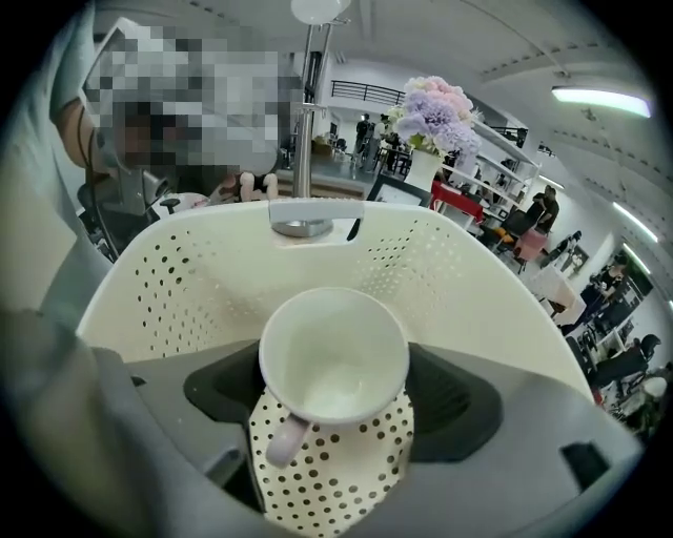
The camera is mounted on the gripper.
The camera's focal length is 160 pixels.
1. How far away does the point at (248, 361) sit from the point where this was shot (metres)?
0.061 metres
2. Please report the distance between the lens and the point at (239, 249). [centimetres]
10.5 centimetres
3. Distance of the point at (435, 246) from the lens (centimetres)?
14.3 centimetres
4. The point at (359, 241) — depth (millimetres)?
136 millimetres
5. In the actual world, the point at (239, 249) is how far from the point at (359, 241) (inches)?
3.8 inches
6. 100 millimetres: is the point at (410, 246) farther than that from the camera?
Yes
